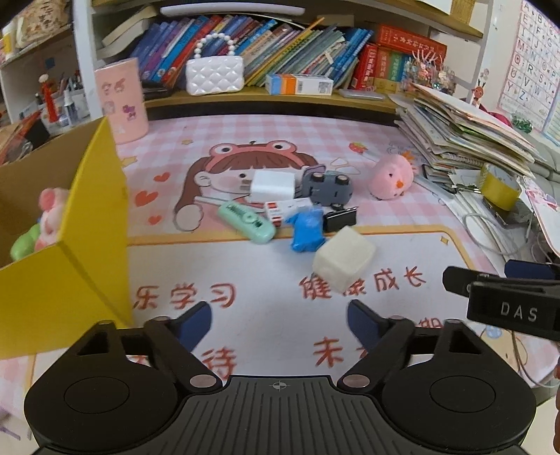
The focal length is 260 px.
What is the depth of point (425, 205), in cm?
35.1
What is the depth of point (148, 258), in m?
0.254
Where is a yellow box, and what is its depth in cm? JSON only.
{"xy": [70, 285], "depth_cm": 13.0}
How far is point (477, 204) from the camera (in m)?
0.360
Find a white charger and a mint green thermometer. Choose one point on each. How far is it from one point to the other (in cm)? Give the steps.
White charger: at (269, 185), depth: about 30.4 cm
Mint green thermometer: at (240, 217), depth: about 28.1 cm
Gap across the image: about 5.0 cm
Depth gap = 30.4 - 28.1 = 2.3 cm
Distance = sqrt(gap across the image^2 + depth gap^2) = sqrt(5.0^2 + 2.3^2) = 5.5 cm
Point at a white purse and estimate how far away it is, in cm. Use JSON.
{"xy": [218, 73], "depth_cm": 46.8}
